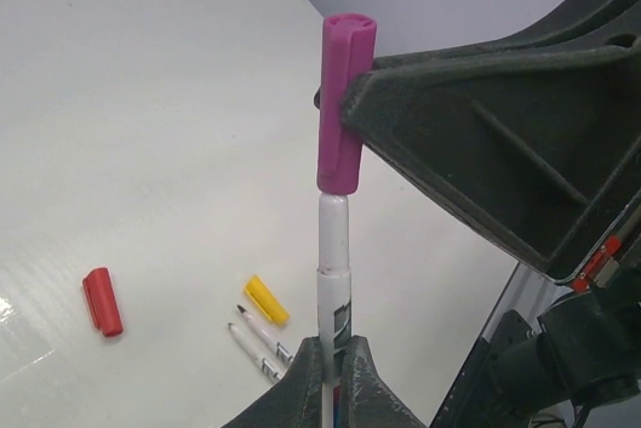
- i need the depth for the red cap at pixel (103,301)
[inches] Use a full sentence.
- The red cap at pixel (103,301) is at a depth of 11 inches.
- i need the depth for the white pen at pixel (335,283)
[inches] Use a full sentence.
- The white pen at pixel (335,283) is at a depth of 5 inches.
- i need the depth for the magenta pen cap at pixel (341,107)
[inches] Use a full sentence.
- The magenta pen cap at pixel (341,107) is at a depth of 4 inches.
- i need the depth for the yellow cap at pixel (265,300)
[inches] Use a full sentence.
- The yellow cap at pixel (265,300) is at a depth of 14 inches.
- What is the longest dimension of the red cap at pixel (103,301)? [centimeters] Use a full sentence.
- Measured end to end, the red cap at pixel (103,301) is approximately 4 centimeters.
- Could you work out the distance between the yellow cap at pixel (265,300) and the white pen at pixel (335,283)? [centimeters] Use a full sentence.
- From the yellow cap at pixel (265,300) to the white pen at pixel (335,283) it is 22 centimeters.
